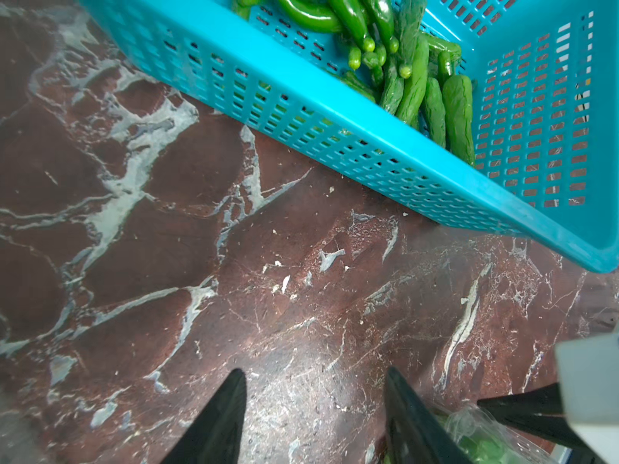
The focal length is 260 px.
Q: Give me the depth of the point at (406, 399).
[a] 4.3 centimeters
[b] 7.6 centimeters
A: b
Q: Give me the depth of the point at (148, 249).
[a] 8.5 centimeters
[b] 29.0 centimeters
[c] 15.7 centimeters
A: c
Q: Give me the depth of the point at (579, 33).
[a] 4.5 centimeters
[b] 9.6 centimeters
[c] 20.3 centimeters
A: c
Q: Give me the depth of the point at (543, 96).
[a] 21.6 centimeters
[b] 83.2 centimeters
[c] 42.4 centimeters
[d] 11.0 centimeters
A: a
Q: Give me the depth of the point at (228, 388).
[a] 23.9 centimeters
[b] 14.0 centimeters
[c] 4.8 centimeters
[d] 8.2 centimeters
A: d
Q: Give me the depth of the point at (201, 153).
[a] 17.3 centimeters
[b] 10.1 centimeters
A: a
